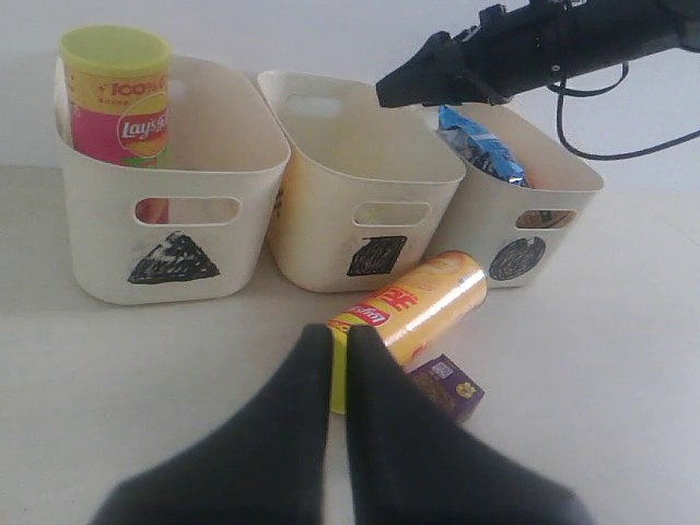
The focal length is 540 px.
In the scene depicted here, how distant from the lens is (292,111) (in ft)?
2.217

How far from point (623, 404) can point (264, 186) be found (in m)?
0.401

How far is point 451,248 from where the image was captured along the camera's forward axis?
0.581m

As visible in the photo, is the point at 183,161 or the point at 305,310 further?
the point at 183,161

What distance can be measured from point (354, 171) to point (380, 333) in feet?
1.089

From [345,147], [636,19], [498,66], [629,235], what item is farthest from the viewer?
[629,235]

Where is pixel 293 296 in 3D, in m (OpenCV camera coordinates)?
(-0.054, 0.059, 0.539)

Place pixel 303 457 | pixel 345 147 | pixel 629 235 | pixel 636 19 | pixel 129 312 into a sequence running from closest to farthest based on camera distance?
pixel 303 457
pixel 636 19
pixel 129 312
pixel 345 147
pixel 629 235

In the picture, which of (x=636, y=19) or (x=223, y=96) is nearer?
(x=636, y=19)

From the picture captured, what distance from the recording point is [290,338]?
1.611 ft

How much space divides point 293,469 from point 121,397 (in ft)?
1.274

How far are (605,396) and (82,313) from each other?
0.487 meters

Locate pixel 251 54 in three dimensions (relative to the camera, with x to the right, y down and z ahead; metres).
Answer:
(-0.111, -0.211, 0.620)

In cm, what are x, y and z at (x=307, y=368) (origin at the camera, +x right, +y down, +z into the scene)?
(-0.7, 2.2, 9.3)

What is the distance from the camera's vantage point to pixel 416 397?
8.1 cm

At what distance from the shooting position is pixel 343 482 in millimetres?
387

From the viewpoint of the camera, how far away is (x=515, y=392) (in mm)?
502

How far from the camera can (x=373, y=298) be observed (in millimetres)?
476

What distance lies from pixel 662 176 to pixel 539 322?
625mm

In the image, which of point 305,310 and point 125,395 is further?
point 305,310

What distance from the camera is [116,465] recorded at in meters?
0.359

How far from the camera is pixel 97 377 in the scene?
41.1 centimetres

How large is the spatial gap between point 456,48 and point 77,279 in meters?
0.372
